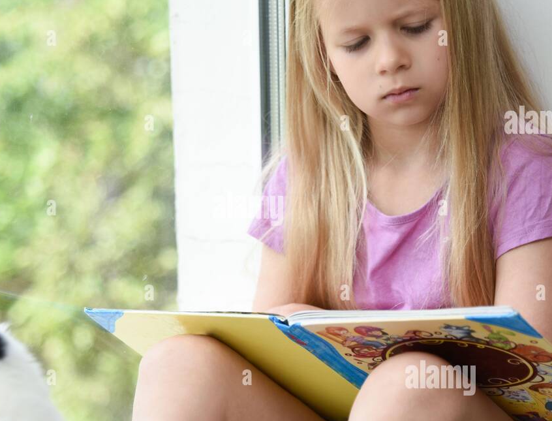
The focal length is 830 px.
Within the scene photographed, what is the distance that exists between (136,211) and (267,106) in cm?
28

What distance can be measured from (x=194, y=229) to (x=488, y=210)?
0.57 m

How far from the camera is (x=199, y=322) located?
83 cm

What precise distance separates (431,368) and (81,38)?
813mm

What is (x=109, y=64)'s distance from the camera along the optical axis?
1.32 m

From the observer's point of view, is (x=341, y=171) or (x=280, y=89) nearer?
(x=341, y=171)

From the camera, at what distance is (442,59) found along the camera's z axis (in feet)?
3.18

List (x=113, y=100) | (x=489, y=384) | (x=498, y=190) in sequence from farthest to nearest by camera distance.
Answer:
(x=113, y=100) → (x=498, y=190) → (x=489, y=384)

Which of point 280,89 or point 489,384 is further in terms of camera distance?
point 280,89

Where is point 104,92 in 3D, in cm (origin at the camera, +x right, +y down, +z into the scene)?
(-27, -19, 131)

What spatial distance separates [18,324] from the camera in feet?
3.65

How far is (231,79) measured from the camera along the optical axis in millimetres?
1335

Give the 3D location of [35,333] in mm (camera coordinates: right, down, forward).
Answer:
(-337, 173, 1145)

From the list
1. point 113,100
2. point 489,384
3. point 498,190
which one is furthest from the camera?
point 113,100

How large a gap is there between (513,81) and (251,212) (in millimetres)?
483

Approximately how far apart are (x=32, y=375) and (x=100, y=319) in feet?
0.32

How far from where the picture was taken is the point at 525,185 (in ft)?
3.05

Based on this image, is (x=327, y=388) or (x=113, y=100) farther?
(x=113, y=100)

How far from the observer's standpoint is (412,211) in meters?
1.02

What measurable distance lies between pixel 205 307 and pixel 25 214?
0.35m

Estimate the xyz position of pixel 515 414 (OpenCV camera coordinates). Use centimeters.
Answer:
(24, 21, 84)

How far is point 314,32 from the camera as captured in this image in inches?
41.0

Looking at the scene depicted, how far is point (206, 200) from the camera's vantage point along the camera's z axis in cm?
137
